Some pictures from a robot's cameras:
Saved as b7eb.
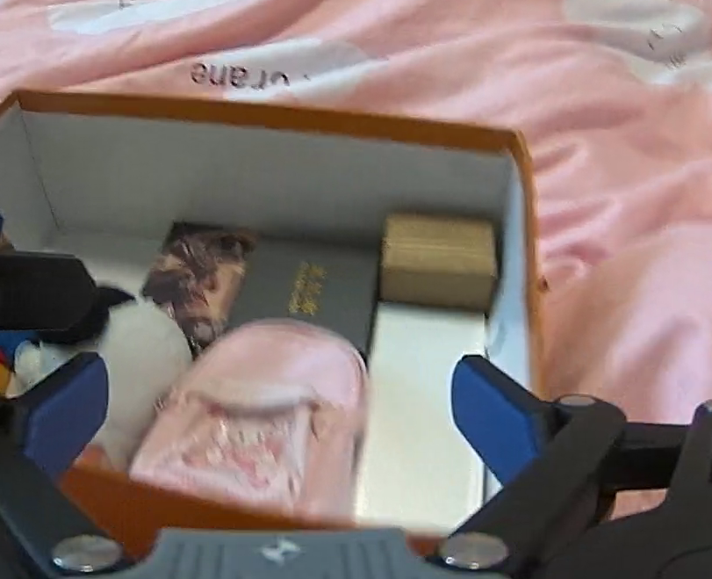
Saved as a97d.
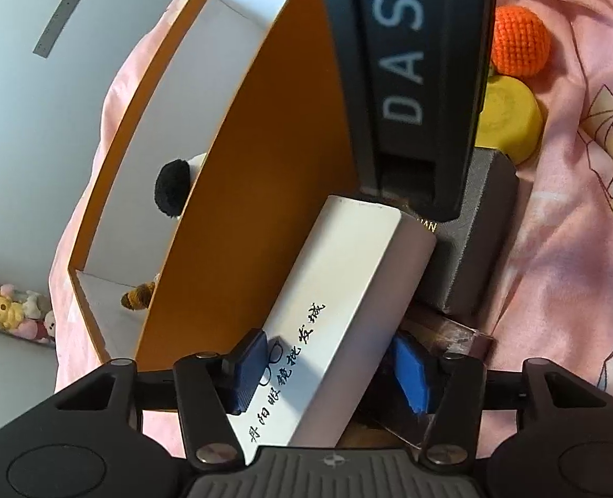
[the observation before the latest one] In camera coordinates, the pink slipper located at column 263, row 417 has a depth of 26 cm.
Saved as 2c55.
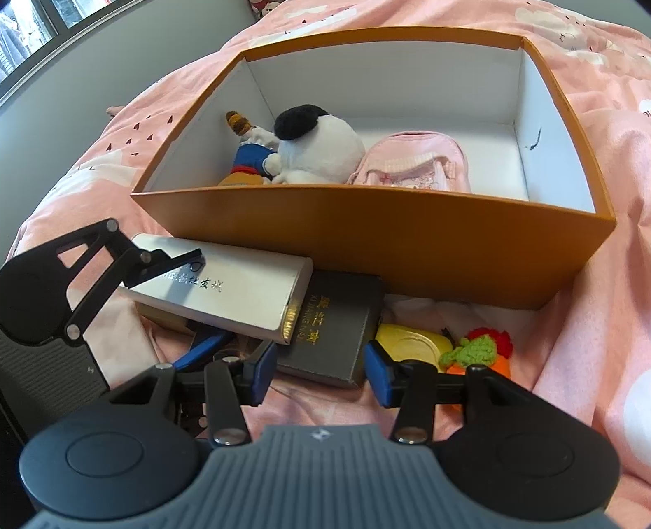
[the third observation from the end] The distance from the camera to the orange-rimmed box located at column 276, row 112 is 33 cm.
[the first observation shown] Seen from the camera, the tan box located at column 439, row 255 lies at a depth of 33 cm.
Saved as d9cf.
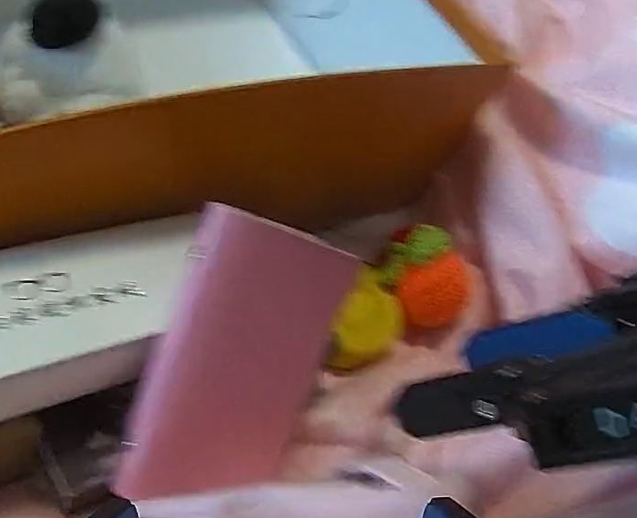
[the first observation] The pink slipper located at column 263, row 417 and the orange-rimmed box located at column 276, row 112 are 16 cm apart.
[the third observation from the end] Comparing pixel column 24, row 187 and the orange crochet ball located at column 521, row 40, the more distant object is pixel column 24, row 187.
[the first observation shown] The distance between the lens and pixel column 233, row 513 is 18 cm.
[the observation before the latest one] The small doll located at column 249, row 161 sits 26 cm from the camera.
